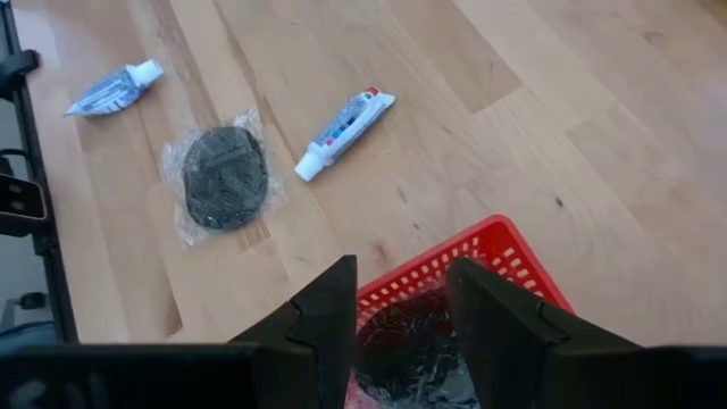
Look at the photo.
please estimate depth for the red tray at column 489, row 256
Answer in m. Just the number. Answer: 0.240
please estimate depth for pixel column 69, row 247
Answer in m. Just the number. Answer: 0.335
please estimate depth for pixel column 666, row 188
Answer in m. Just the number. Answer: 0.249
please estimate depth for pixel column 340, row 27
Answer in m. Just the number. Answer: 0.342
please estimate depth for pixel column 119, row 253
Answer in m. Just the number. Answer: 0.322
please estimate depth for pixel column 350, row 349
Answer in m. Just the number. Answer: 0.089
